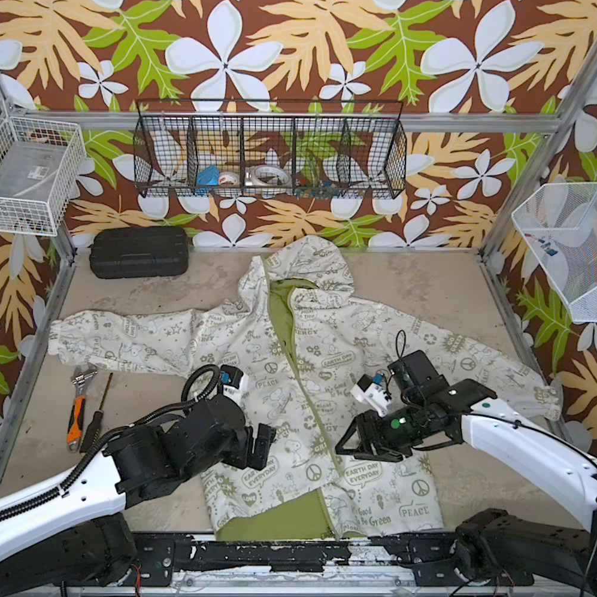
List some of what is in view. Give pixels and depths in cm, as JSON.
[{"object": "black plastic case", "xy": [115, 252], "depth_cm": 116.1}, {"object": "black wire shelf basket", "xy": [206, 147], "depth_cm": 97.7}, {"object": "blue object in basket", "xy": [211, 176], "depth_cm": 94.4}, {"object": "larger tape roll", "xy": [279, 176], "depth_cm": 99.5}, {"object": "white wire basket", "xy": [23, 176], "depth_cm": 87.3}]
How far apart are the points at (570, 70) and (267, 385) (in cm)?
89.8
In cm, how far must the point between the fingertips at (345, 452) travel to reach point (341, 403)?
15.0
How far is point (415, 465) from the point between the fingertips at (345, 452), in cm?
16.4
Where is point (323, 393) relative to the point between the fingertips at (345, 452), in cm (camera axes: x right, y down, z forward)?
-1.6, -7.3, 15.8
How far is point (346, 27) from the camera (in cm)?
81.8
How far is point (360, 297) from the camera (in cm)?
110.9
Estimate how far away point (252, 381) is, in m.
0.973
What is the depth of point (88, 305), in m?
1.116
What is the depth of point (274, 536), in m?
0.791
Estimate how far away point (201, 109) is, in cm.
94.6
